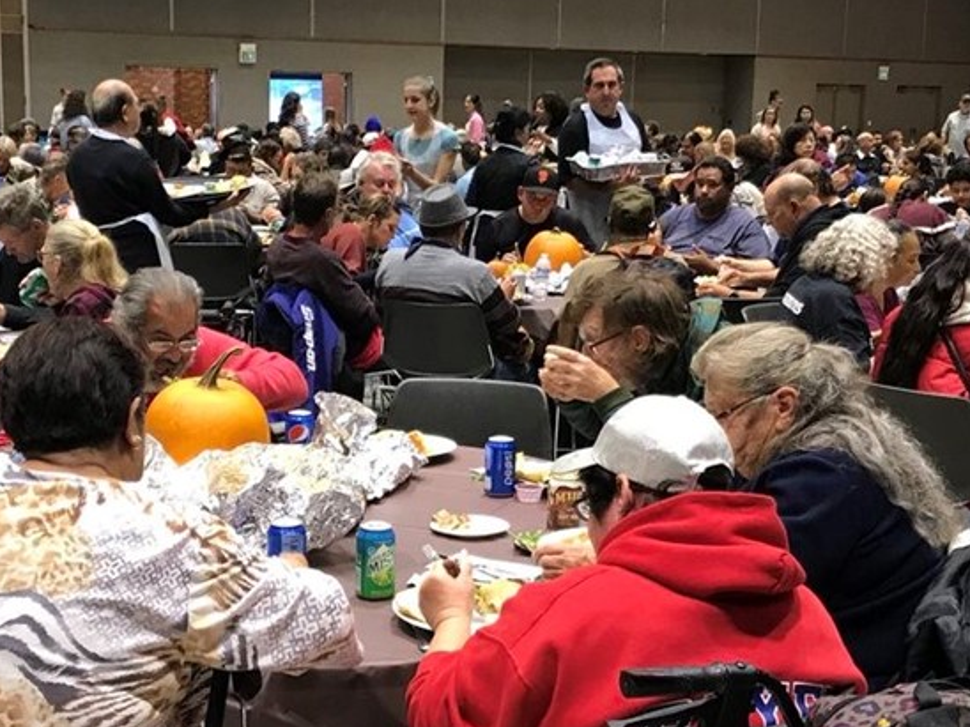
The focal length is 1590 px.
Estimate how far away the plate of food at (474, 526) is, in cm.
305.3
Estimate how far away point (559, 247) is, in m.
7.551
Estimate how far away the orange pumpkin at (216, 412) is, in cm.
321.7
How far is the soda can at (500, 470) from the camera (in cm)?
335.5
